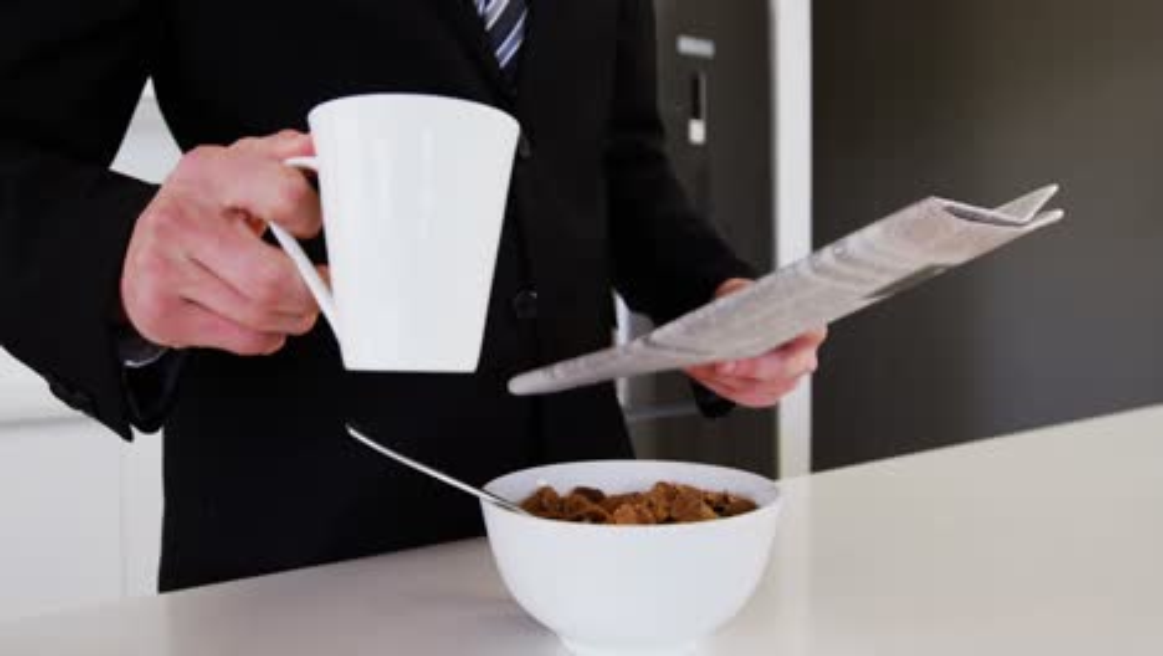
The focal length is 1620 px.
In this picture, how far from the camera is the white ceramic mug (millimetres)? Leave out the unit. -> 675
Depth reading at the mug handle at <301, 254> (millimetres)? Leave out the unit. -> 716
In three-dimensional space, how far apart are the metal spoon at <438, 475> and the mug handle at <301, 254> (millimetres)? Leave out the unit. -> 162
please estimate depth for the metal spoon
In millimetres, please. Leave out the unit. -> 825
